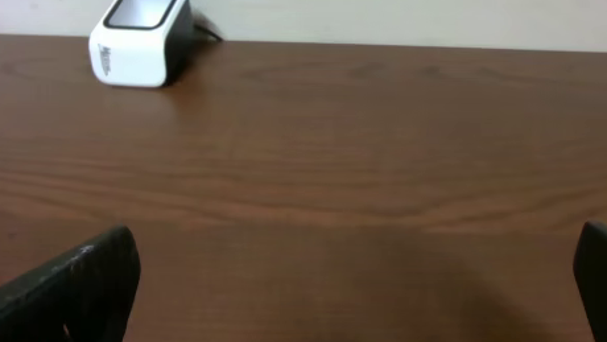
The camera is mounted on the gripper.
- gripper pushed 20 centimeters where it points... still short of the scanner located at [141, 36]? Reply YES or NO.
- YES
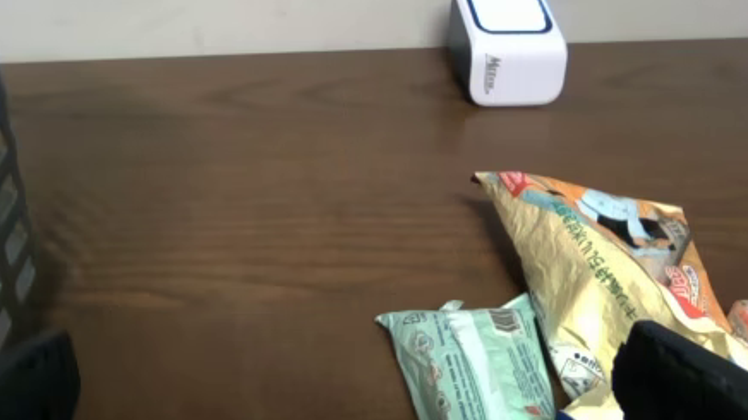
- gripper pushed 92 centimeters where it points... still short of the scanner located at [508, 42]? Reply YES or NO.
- NO
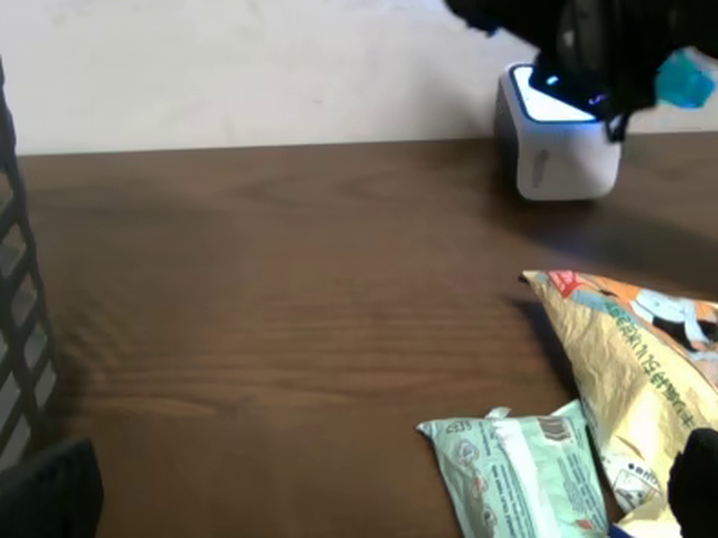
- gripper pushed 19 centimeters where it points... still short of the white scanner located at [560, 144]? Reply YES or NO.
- YES
